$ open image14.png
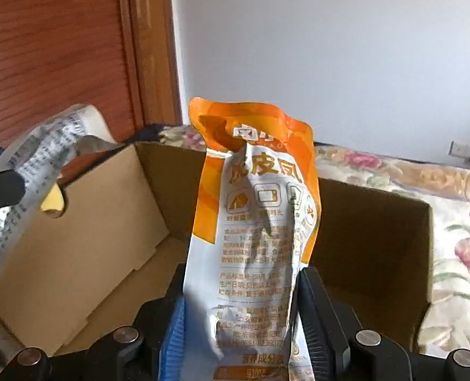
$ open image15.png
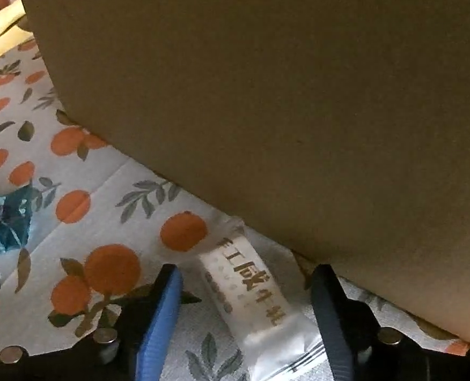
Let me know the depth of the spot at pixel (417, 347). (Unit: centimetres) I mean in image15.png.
approximately 7 centimetres
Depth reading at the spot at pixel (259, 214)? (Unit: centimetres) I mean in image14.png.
approximately 12 centimetres
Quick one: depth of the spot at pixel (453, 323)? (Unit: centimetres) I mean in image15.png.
approximately 10 centimetres
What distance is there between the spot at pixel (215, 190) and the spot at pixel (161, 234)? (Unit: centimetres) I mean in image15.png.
approximately 3 centimetres
